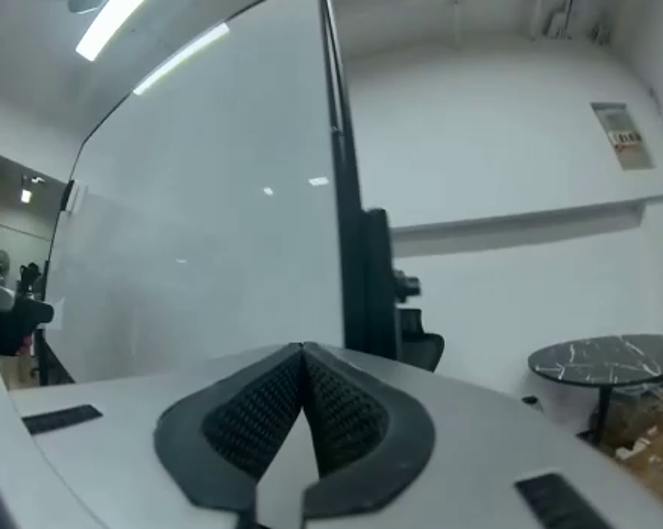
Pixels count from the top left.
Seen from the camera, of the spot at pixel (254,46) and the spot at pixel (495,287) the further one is the spot at pixel (495,287).
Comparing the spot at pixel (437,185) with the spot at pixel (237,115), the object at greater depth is the spot at pixel (437,185).
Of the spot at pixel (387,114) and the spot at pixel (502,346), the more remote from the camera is the spot at pixel (387,114).
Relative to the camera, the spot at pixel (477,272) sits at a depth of 4 feet.
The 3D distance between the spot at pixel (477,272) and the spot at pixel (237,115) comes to 5 feet.
